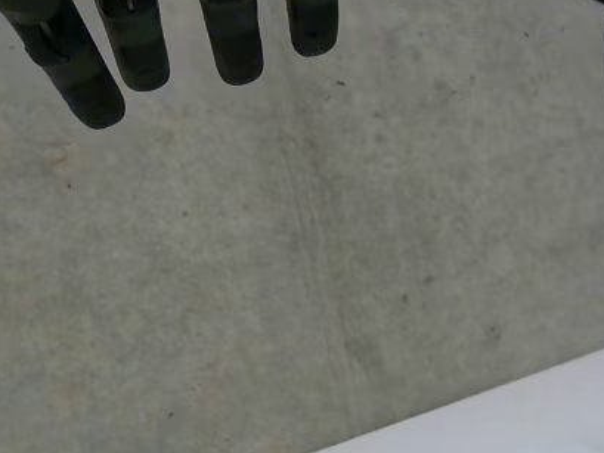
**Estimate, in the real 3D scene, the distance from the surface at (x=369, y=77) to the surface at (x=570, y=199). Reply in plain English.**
roughly 32.5 centimeters

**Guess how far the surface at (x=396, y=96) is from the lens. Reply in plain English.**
Estimated at 71.4 centimeters.

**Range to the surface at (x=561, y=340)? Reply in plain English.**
Estimated at 77.7 centimeters.

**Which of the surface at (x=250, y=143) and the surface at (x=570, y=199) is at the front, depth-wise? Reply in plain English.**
The nearer one is the surface at (x=250, y=143).

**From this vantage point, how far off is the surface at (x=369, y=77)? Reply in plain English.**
70.5 centimeters from the camera.

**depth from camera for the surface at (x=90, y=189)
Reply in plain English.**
Its depth is about 63.1 centimeters.

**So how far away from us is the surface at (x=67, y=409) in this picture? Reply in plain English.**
62.6 centimeters from the camera.

